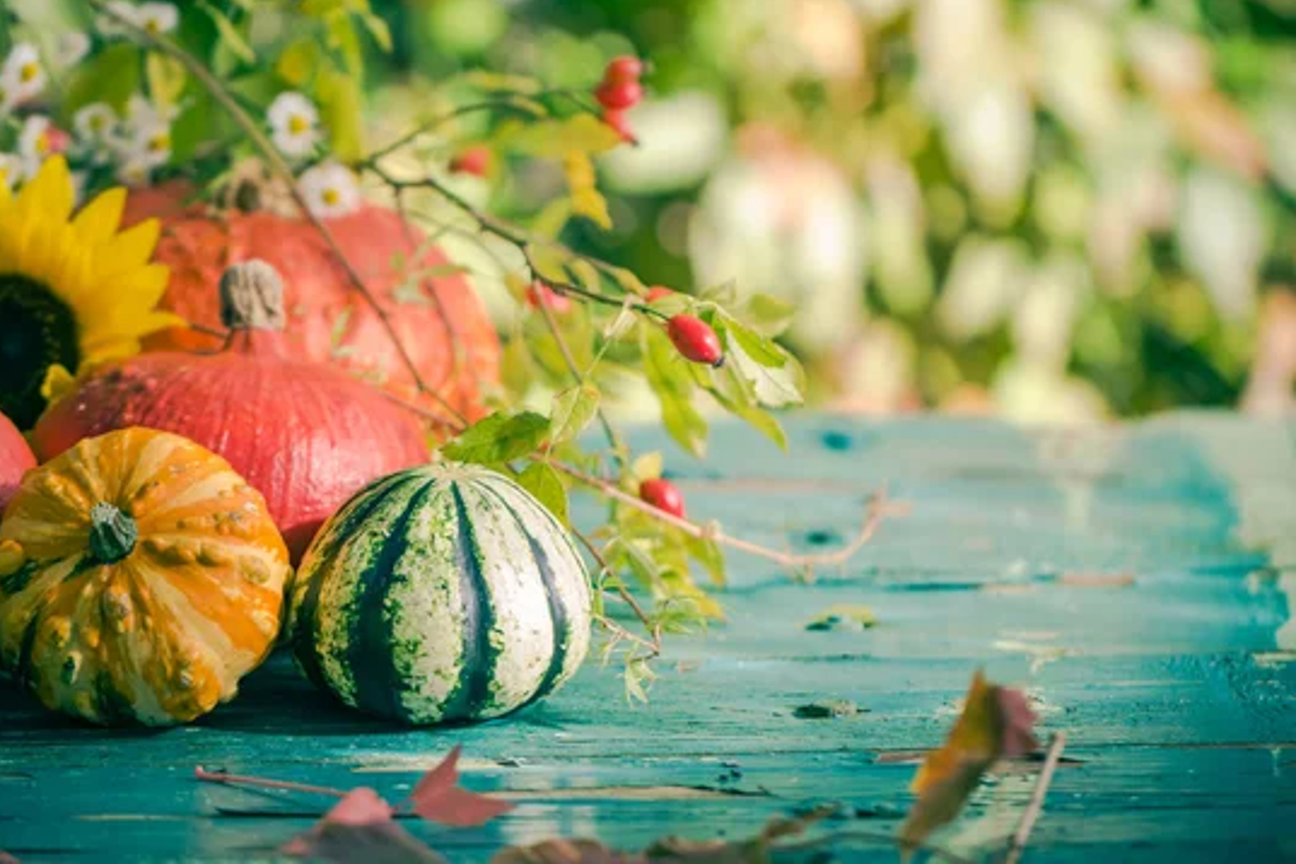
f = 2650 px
Query: I'm trying to figure out if the spot at pixel (257, 343) or the green pumpkin at (442, 599) is closer to the camera. Which? Reply in plain English.
Result: Checking the spot at pixel (257, 343) against the green pumpkin at (442, 599), the one with less depth is the green pumpkin at (442, 599).
Query: How far is the red-orange pumpkin at (249, 411) from where the picture was taken? Reply in plain English.
Result: The red-orange pumpkin at (249, 411) is at a depth of 928 mm.
Query: ok so the orange pumpkin at (331, 295) and the fallen leaf fragment at (968, 756), which one is further away from the camera in this shot
Reply in plain English.
Result: When the orange pumpkin at (331, 295) and the fallen leaf fragment at (968, 756) are compared by camera distance, the farther is the orange pumpkin.
Query: How far away does the spot at pixel (264, 626) sit from the point where this was shot? Reply in plain English.
Result: In camera coordinates, the spot at pixel (264, 626) has a depth of 848 mm.
